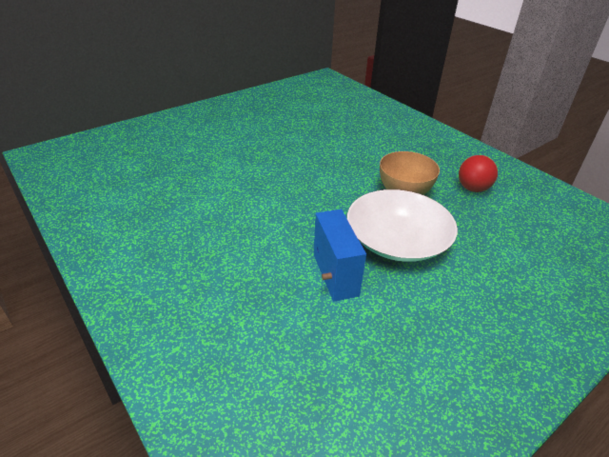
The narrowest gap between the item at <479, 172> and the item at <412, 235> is 10.5 centimeters.
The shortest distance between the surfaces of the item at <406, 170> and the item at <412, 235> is 0.6 centimeters.
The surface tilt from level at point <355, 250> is 2°.
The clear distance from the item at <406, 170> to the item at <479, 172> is 4.7 centimeters.
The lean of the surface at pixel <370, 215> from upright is 53°.
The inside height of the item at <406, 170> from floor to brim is 4.8 centimeters.
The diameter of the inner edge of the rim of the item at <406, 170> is 10.1 centimeters.
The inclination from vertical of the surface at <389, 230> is 90°.
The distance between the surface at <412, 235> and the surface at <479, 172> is 18.1 centimeters.
